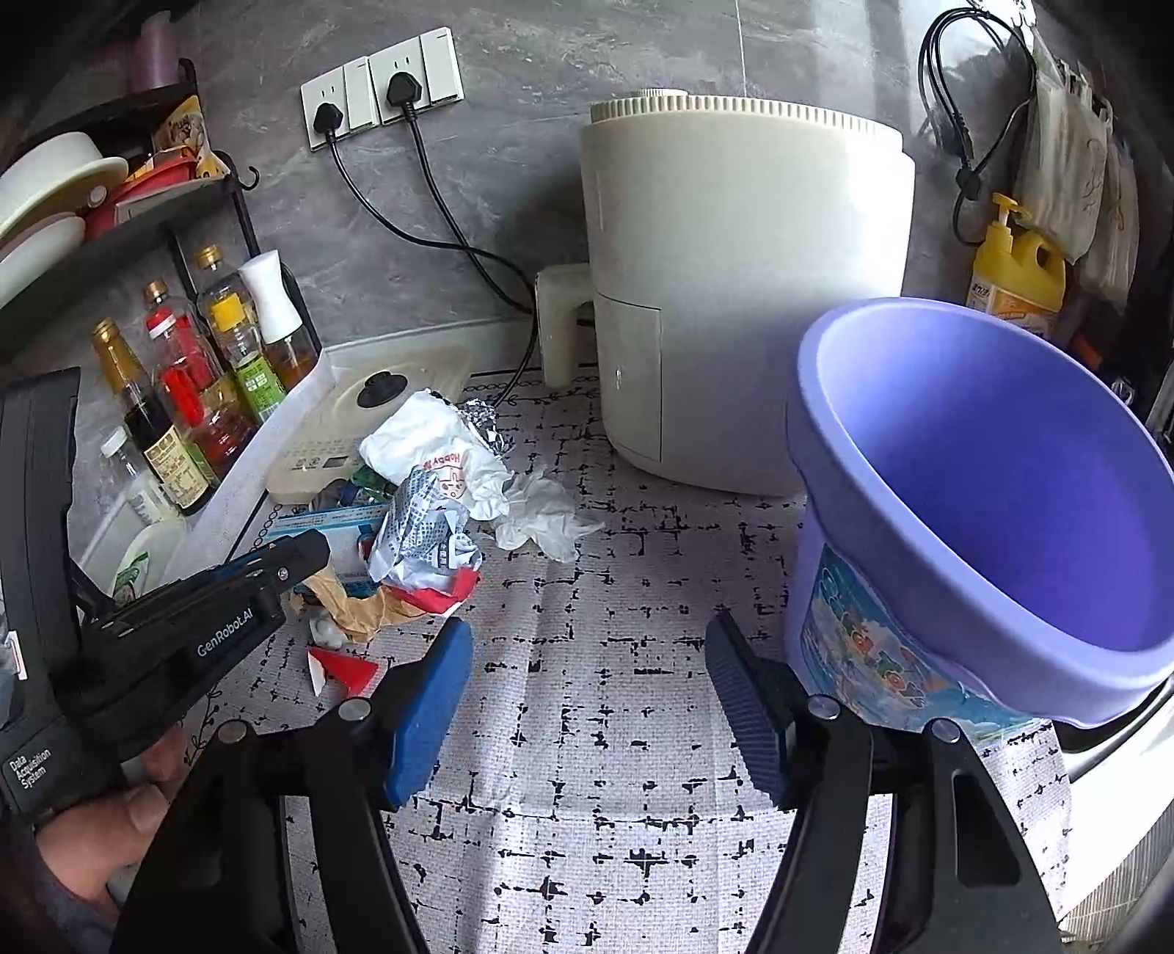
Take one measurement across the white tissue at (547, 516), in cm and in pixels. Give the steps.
Physical span ≈ 5.2 cm
Opposite edges: (514, 549), (569, 496)
Span in the image = √((569 − 514)² + (549 − 496)²) = 76 px
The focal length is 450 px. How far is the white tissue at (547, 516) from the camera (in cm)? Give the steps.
Depth = focal length × physical span ÷ span in the image = 450 × 5.2 ÷ 76 = 30.8 cm
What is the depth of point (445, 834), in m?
0.172
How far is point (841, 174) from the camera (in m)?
0.143
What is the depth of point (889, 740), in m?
0.060
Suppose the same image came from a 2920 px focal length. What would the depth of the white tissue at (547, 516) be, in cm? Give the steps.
Depth = focal length × physical span ÷ span in the image = 2920 × 5.2 ÷ 76 = 199.8 cm
